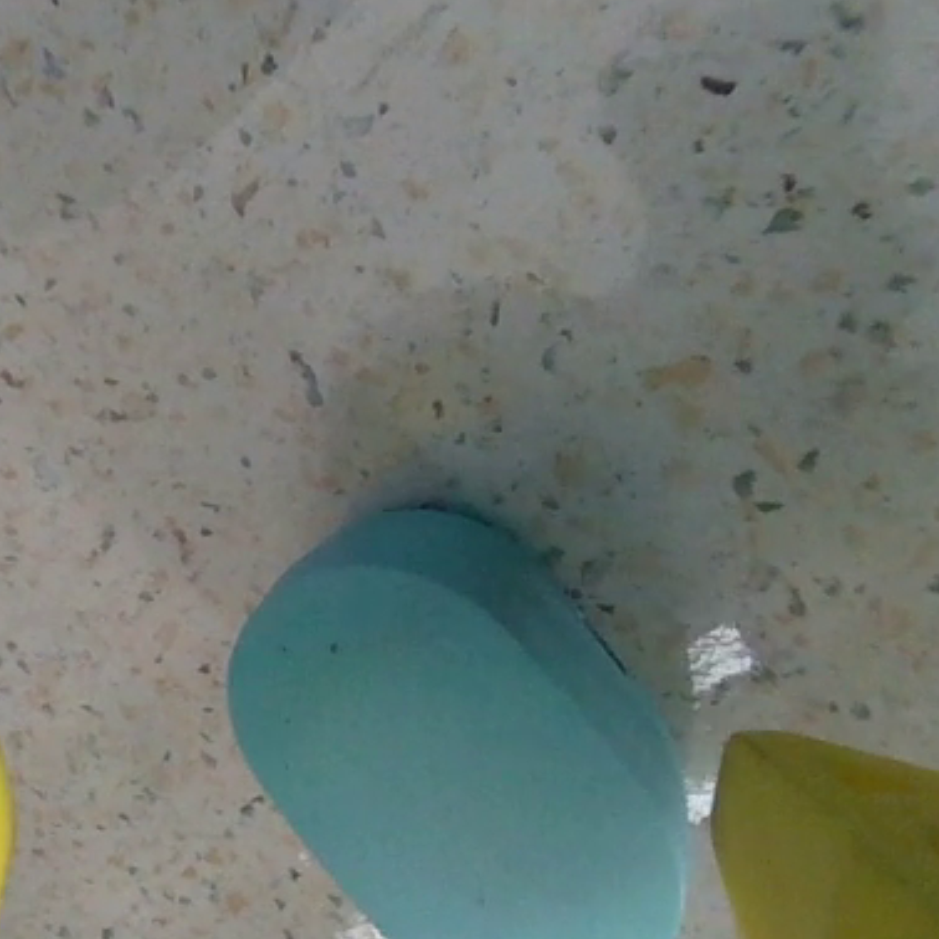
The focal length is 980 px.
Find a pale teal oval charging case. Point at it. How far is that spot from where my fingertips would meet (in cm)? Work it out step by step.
Where the fingertips would meet: at (361, 783), depth ≈ 9.3 cm
Pale teal oval charging case: at (438, 724), depth ≈ 10.2 cm
Ahead = object depth − fingertip depth = 10.2 − 9.3 = 0.9 cm
Right of the fingertips ≈ 0.8 cm
Down from the fingertips ≈ -0.3 cm
Straight-line distance = √(ahead² + right² + down²) = √(0.9² + 0.8² + (-0.3)²) = 1.2 cm
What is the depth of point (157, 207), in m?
0.125
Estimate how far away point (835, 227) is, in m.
0.099
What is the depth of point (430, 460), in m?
0.122
